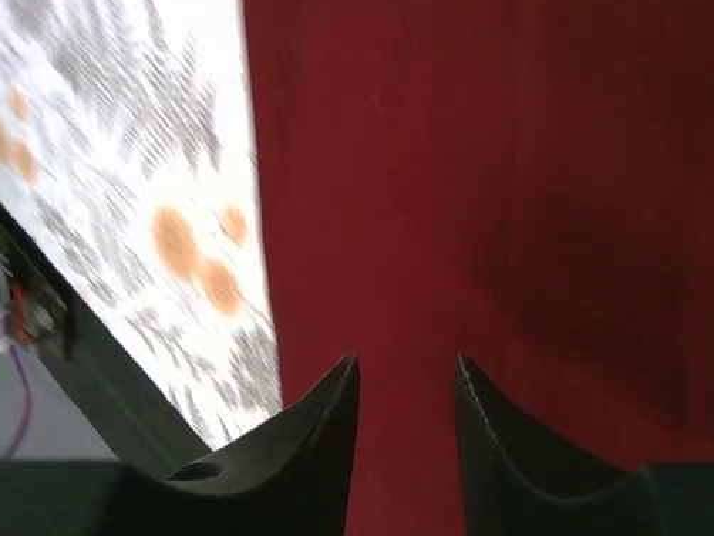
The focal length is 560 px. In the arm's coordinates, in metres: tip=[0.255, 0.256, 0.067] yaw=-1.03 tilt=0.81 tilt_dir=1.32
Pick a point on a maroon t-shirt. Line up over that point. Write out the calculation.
Maroon t-shirt: pixel (569, 167)
Spot straight below the gripper: (493, 314)
Gap right in the picture ≈ 0.023 m
Gap up in the picture ≈ 0.049 m
Picture right, in the arm's axes = (cos(yaw), sin(yaw)) = (cos(-1.03), sin(-1.03)) = (0.515, -0.857)
Picture up, in the arm's axes = (-sin(yaw), cos(yaw)) = (0.857, 0.515)
Move = gap right × picture right + gap up × picture up = 0.023 × (0.515, -0.857) + 0.049 × (0.857, 0.515) = (0.054, 0.006) m
Goal = tip + move = (0.255, 0.256) + (0.054, 0.006) = (0.309, 0.262) m
Length of the move = √(0.054² + 0.006²) = 0.054 m
Lined up before moving (within 0.02 m)? 0.054 ≥ 0.02, so no
